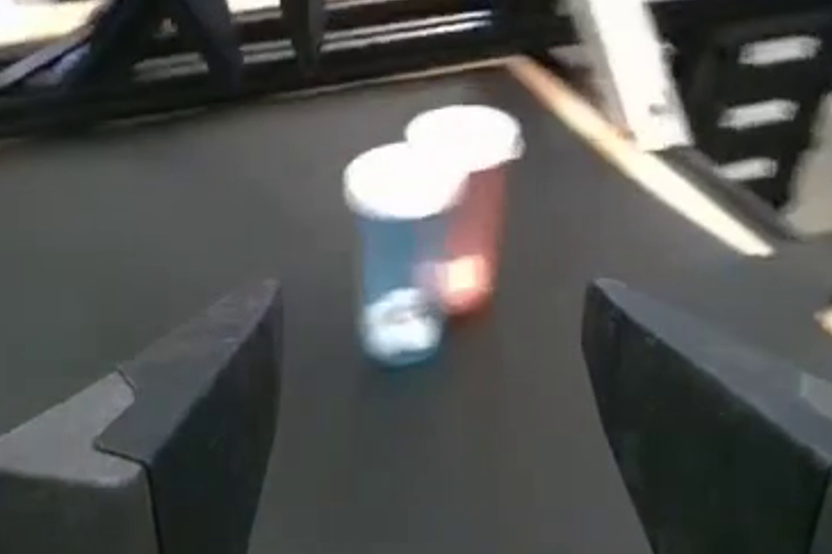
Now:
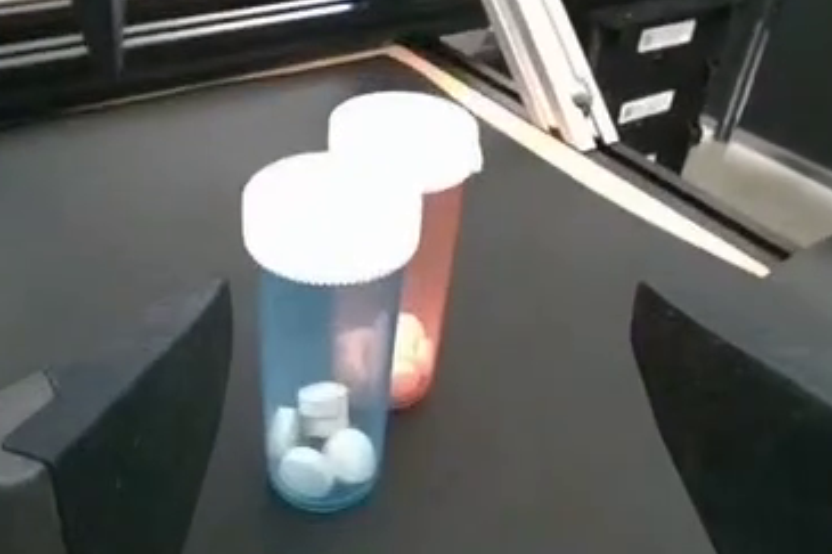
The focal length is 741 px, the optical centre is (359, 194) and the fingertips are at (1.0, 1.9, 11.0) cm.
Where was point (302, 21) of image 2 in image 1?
[447, 34]
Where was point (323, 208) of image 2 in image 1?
[399, 179]
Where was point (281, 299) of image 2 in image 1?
[377, 235]
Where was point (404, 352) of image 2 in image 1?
[459, 280]
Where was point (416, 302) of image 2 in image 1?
[469, 247]
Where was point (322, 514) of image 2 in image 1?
[401, 369]
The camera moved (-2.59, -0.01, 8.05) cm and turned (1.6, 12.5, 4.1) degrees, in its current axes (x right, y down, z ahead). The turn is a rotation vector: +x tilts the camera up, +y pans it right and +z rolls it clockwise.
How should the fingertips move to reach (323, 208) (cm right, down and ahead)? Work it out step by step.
Same point in image 1: (399, 179)
Lens distortion: small
Corrected for the turn = (399, 179) rotated by (-1.6, -12.5, -4.1) degrees = (236, 203)
Disparity in x = 236 - 323 = -87 px
Pixels from centre = 236 - 359 = -123 px
Depth = (focal length × move right - pixels from centre × move ahead) / disparity = (741 × (-2.59) - (-123) × 8.05) / (-87) = (-1919.19 - (-990.15)) / (-87) = -929.04 / (-87) = 10.7 cm
Right of the camera = (x - centre x) × depth / focal length = (323 - 359) × 10.7 / 741 = -0.5 cm
Down from the camera = (y - centre y) × depth / focal length = (208 - 194) × 10.7 / 741 = 0.2 cm
Offset = (right, down, depth) - fingertips = (-0.5, 0.2, 10.7) - (1.0, 1.9, 11.0) = (-1.5, -1.7, -0.3) cm
Between the fingers? maybe
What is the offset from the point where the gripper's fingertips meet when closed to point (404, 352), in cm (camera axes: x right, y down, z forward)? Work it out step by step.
Same point in image 1: (459, 280)
Lens distortion: small
Corrected for the turn = (459, 280) rotated by (-1.6, -12.5, -4.1) degrees = (303, 299)
Disparity in x = 303 - 404 = -101 px
Pixels from centre = 303 - 359 = -56 px
Depth = (focal length × move right - pixels from centre × move ahead) / disparity = (741 × (-2.59) - (-56) × 8.05) / (-101) = (-1919.19 - (-450.8)) / (-101) = -1468.39 / (-101) = 14.5 cm
Right of the camera = (x - centre x) × depth / focal length = (404 - 359) × 14.5 / 741 = 0.9 cm
Down from the camera = (y - centre y) × depth / focal length = (352 - 194) × 14.5 / 741 = 3.1 cm
Offset = (right, down, depth) - fingertips = (0.9, 3.1, 14.5) - (1.0, 1.9, 11.0) = (-0.1, 1.2, 3.5) cm
Between the fingers? no
